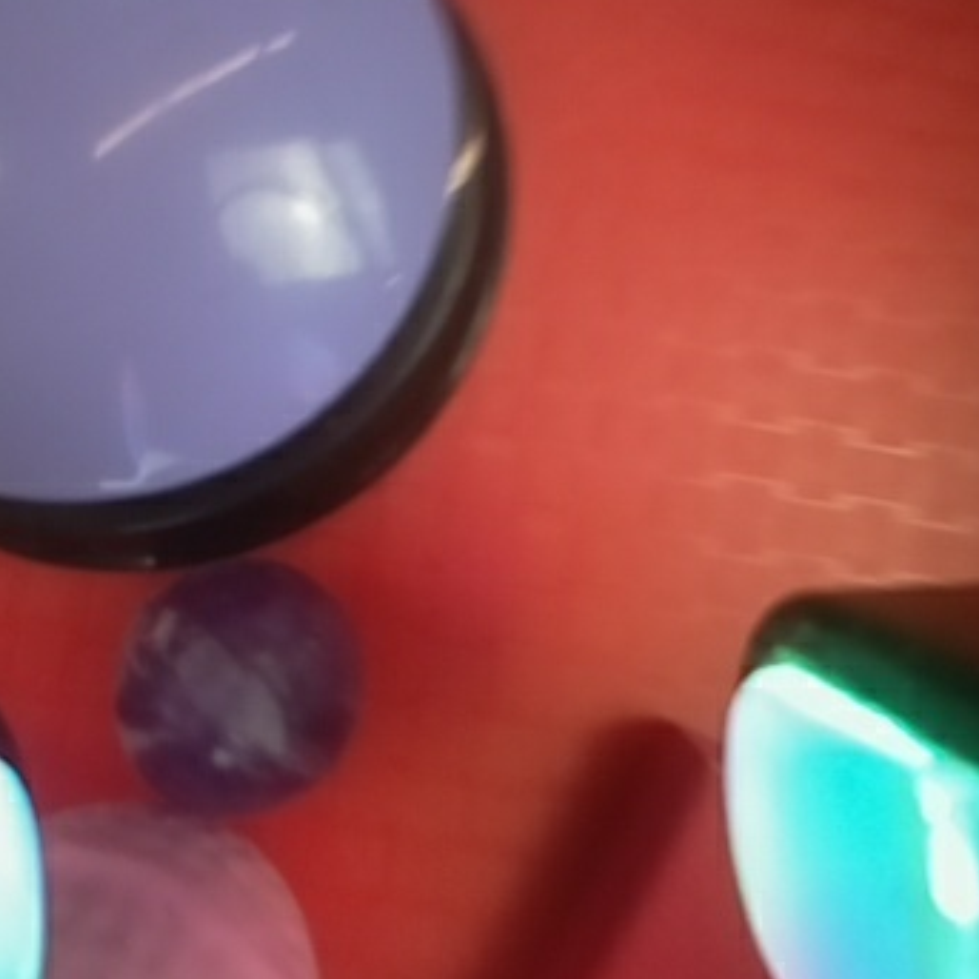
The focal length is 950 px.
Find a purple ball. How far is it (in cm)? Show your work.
Pixel: (244, 686)
Opposite edges: (238, 563), (238, 814)
Size in the image = 814 - 563 = 251 px
Actual size: about 2.4 cm
Distance = focal length * actual size / size in the image = 950 * 2.4 / 251 = 9.1 cm
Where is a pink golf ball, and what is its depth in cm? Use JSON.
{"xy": [172, 943], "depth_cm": 8.2}
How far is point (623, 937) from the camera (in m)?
0.100
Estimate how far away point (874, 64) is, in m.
0.126
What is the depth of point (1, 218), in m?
0.079
